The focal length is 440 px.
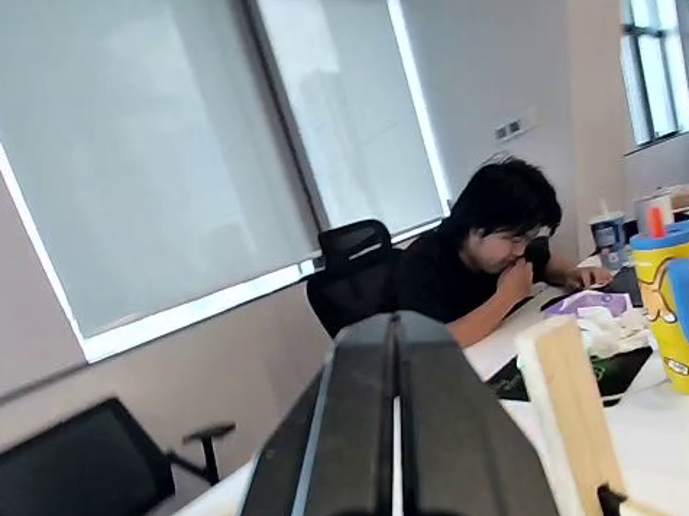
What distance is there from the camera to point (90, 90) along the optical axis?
1663 millimetres

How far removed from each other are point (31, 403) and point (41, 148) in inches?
31.85

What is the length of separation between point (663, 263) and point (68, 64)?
183.7 cm

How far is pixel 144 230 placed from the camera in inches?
66.96

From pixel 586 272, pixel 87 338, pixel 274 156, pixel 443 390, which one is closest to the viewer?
pixel 443 390

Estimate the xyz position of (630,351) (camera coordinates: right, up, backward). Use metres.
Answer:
(0.460, -0.150, -0.661)

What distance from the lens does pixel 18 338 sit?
4.393 feet

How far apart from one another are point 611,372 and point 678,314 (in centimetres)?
17.6

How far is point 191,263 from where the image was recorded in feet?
5.86

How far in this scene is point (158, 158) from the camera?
1769 mm

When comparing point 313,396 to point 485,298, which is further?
point 485,298

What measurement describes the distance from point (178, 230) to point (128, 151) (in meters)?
0.31

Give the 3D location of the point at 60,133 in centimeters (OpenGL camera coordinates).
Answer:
(-92.7, 39.8, -158.9)

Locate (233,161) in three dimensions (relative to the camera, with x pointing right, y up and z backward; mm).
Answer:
(-457, 396, -1948)

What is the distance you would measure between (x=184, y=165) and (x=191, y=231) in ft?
0.84

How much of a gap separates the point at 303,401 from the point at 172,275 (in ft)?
5.85

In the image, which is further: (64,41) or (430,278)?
(64,41)

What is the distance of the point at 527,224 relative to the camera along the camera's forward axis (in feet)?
3.22

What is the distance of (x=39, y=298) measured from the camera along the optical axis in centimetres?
139.2

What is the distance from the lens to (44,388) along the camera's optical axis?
136.9cm

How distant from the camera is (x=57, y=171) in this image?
1.57 metres

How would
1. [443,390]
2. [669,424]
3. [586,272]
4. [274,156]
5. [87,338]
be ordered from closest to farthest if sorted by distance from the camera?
1. [443,390]
2. [669,424]
3. [586,272]
4. [87,338]
5. [274,156]

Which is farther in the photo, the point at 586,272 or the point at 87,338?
the point at 87,338
